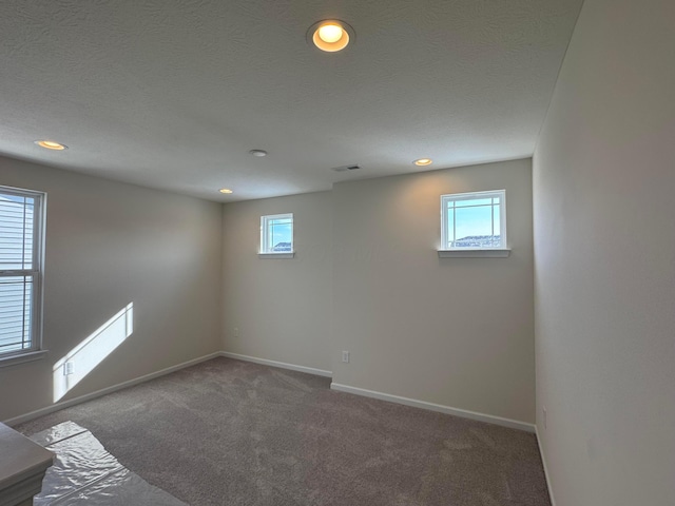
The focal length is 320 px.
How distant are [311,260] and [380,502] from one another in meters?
2.87

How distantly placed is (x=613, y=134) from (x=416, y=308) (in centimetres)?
254

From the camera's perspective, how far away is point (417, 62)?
151cm

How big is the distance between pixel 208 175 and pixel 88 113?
1.48 m

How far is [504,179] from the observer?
2.95 metres

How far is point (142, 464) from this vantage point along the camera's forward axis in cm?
230

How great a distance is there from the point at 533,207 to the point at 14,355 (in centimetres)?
488

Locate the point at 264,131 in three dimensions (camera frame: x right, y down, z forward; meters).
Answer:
(-0.53, -0.89, 2.30)

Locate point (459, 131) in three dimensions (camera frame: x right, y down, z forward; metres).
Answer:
(0.88, -0.88, 2.29)

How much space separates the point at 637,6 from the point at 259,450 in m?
3.06

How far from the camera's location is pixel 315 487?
208cm

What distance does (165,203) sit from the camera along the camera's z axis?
4266mm

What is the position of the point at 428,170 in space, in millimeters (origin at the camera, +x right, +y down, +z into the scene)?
(941, -854, 3256)

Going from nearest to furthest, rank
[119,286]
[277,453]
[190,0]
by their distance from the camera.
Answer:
[190,0] → [277,453] → [119,286]

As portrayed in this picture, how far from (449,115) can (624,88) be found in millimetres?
1299

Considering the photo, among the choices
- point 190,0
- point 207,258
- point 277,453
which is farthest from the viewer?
point 207,258

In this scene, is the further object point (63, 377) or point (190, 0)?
point (63, 377)

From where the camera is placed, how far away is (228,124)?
7.22 feet

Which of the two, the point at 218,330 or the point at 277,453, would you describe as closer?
the point at 277,453

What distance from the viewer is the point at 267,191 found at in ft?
14.1

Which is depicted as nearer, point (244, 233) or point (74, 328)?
point (74, 328)

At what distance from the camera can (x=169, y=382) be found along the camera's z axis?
394cm

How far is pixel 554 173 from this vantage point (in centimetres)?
179
